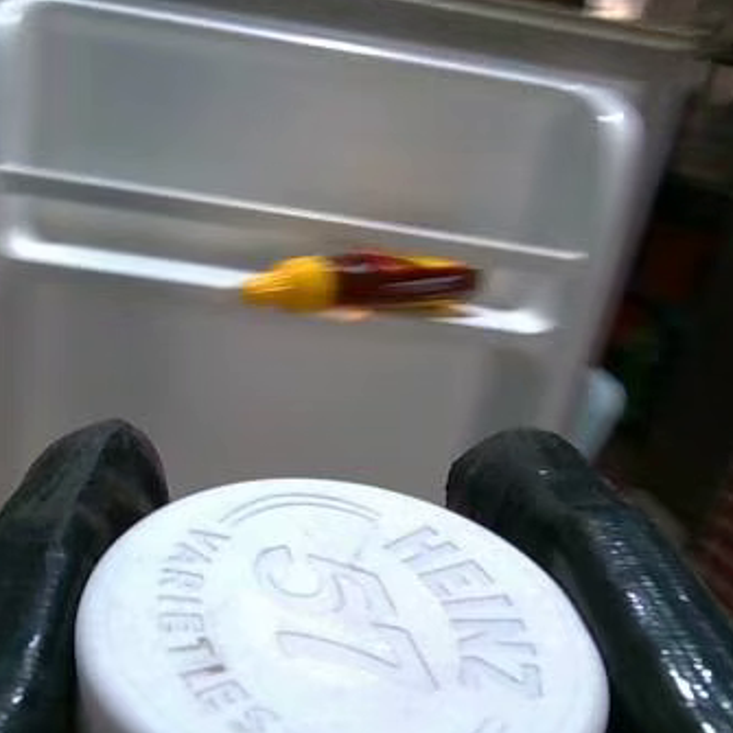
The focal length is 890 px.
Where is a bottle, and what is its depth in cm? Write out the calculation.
Pixel: (335, 683)
Edges: (82, 717), (607, 717)
Apparent size = 607 - 82 = 525 px
True size ≈ 3.6 cm
Depth = focal length × true size / apparent size = 890 × 3.6 / 525 = 6.1 cm
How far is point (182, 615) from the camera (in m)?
0.063
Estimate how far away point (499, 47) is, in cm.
53.4
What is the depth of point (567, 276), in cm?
53.1
